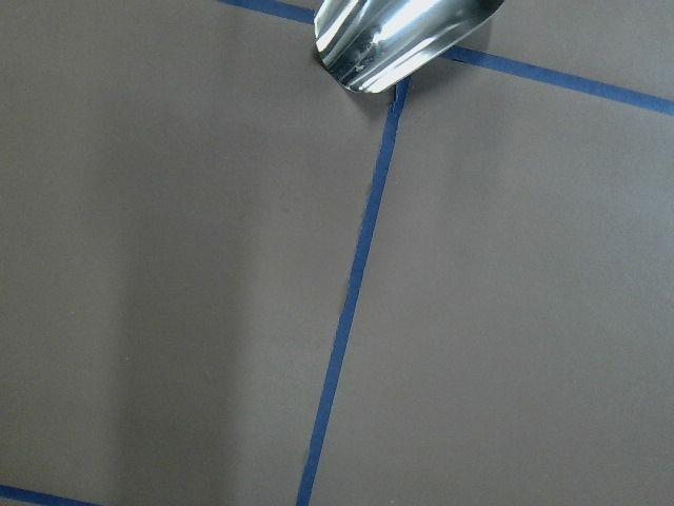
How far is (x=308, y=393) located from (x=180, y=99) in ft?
0.781

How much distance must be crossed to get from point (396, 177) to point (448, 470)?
23.4cm

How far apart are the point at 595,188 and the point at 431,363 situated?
0.596ft

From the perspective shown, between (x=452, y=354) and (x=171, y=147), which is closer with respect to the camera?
(x=171, y=147)

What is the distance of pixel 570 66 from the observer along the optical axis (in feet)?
1.171

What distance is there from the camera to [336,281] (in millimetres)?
368

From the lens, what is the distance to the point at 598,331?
37.9cm

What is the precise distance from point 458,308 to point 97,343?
275mm

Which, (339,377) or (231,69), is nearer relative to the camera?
(231,69)

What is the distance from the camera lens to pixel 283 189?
0.359 meters

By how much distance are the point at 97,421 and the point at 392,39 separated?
13.94 inches

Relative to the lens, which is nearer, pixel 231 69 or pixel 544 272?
pixel 231 69

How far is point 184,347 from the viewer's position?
36.9 cm

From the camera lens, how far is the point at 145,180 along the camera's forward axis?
0.355 meters

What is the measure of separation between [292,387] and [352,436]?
6.2cm

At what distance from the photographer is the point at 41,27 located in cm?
34.2

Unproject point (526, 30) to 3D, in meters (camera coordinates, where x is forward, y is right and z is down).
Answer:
(0.353, 0.136, -0.161)

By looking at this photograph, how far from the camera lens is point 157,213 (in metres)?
0.358

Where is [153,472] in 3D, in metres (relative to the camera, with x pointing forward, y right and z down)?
(0.378, -0.144, 0.172)

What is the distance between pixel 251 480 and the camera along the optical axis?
0.381m

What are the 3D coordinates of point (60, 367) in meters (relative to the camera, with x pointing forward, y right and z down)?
(0.367, -0.210, 0.088)
